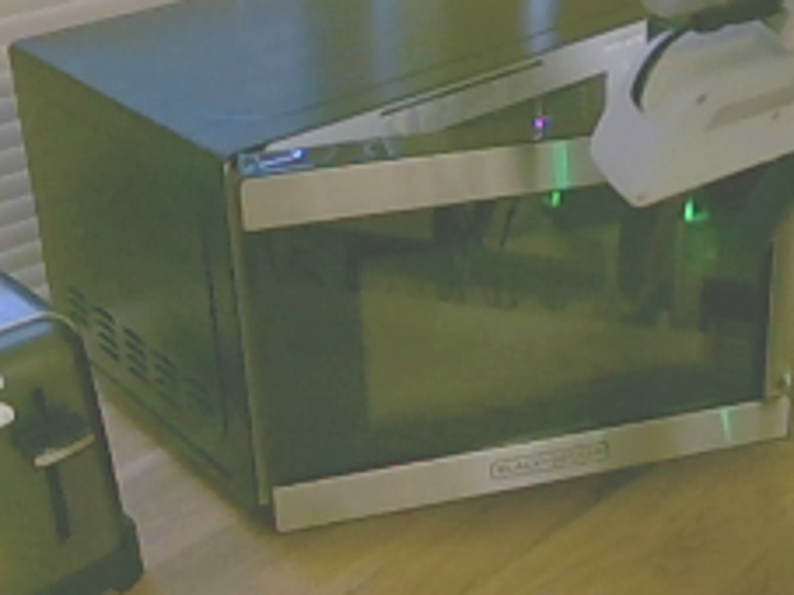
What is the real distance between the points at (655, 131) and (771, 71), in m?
0.06
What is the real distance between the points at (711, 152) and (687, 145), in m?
0.02
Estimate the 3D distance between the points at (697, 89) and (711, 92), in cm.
0.9
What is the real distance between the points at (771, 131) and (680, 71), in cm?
8.0
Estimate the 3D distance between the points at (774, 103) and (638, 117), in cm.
7.3
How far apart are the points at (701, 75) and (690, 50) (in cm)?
1.1
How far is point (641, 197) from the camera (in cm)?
60.3
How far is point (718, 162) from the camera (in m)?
0.62
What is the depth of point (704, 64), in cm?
57.1
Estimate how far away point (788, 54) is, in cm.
59.5
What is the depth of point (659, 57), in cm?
56.1
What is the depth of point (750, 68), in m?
0.58
